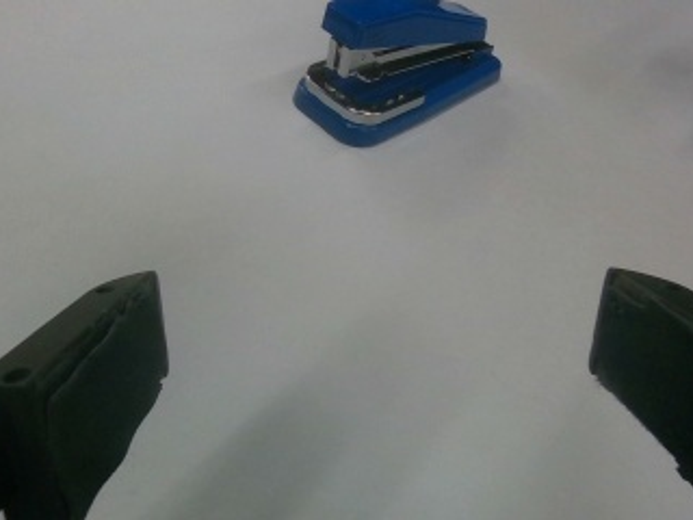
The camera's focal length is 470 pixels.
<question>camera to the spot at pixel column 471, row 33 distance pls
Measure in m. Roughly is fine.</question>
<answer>0.26 metres</answer>
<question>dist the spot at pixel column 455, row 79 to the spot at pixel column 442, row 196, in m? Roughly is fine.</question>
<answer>0.09 metres</answer>
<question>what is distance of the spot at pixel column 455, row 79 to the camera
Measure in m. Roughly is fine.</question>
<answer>0.27 metres</answer>
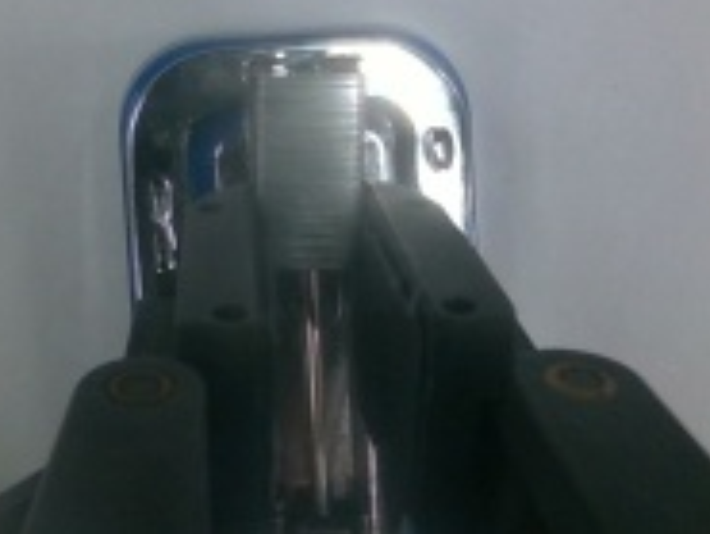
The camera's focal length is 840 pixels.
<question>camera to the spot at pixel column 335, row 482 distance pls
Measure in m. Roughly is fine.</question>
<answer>0.11 metres</answer>
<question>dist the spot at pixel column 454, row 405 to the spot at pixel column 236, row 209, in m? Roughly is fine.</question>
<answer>0.04 metres</answer>
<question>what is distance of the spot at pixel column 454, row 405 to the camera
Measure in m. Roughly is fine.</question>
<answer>0.08 metres</answer>
